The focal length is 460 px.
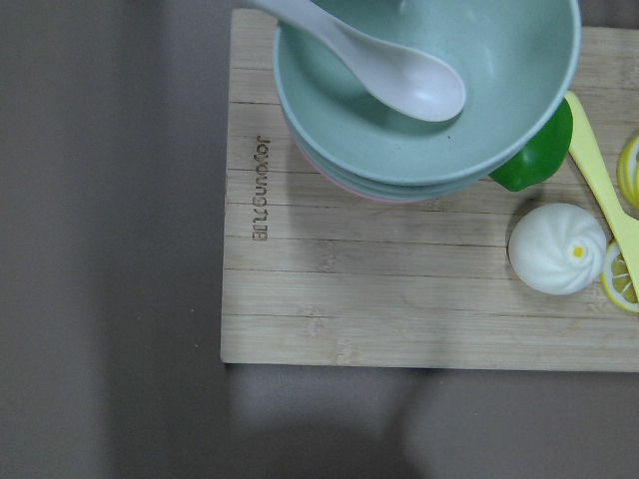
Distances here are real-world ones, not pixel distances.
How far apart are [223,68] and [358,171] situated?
164 mm

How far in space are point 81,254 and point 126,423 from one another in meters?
0.124

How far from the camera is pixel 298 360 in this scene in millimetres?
319

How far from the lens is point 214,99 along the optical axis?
1.057 feet

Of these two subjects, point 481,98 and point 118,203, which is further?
point 118,203

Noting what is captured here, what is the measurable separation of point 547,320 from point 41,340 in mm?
356

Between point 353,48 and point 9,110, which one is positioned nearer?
point 353,48

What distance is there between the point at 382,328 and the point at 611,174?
0.633ft

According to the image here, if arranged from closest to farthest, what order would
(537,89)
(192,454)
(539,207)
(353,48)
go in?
(537,89), (353,48), (539,207), (192,454)

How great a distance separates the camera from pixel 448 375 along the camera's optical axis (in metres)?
0.331

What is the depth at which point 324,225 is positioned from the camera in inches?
12.51

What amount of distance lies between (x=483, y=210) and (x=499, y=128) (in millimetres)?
101

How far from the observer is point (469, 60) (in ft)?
0.835

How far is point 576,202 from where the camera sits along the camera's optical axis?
0.323 metres

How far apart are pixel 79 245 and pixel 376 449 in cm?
25.6

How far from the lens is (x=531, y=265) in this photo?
29.8cm

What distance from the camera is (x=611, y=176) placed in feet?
1.056

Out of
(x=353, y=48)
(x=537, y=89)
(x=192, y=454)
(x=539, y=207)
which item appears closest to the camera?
(x=537, y=89)

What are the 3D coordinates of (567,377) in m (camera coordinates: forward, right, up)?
(0.332, 0.178, -0.101)

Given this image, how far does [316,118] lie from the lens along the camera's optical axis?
0.801ft

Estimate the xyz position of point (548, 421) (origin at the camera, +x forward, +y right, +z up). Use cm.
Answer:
(33.3, 16.5, -13.3)

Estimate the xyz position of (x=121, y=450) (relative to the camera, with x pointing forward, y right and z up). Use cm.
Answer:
(32.8, -14.2, -15.1)

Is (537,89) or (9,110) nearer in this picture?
(537,89)
